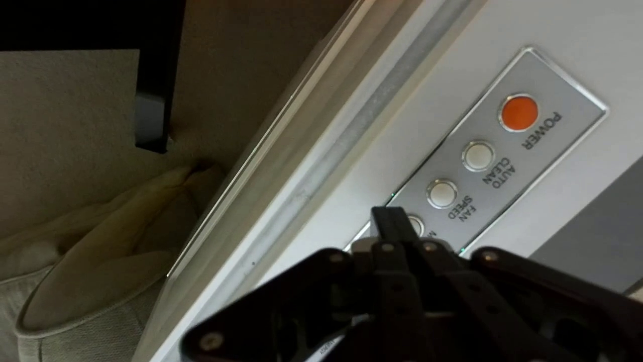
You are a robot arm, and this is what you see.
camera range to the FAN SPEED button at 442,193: 0.19 meters.
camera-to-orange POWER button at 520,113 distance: 0.17 meters.
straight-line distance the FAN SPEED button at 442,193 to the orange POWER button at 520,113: 0.05 meters.
